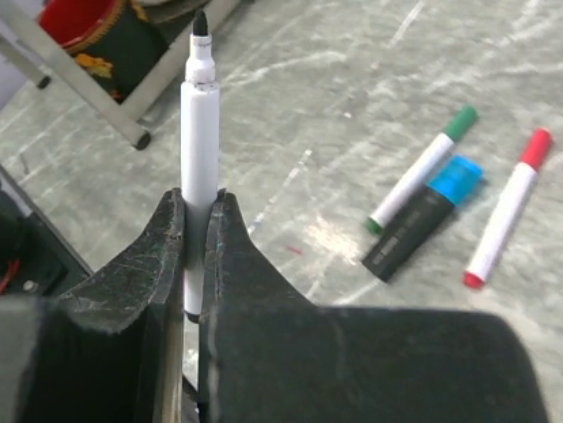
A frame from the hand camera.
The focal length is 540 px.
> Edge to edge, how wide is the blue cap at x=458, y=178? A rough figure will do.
2 centimeters, roughly.
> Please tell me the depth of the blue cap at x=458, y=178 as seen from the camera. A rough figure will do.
It's about 38 centimeters away.
